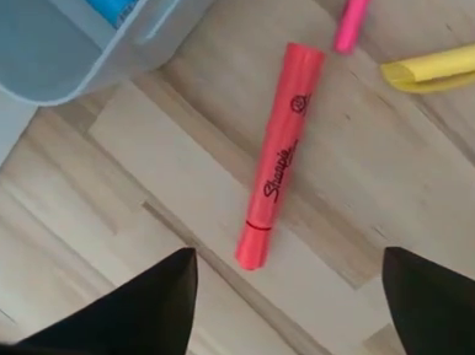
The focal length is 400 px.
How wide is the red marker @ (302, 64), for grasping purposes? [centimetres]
1.6 centimetres
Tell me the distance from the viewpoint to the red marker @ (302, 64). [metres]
0.179 metres
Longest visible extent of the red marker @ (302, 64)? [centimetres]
11.8 centimetres
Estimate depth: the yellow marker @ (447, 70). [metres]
0.177 metres
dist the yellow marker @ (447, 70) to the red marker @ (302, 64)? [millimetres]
65 millimetres
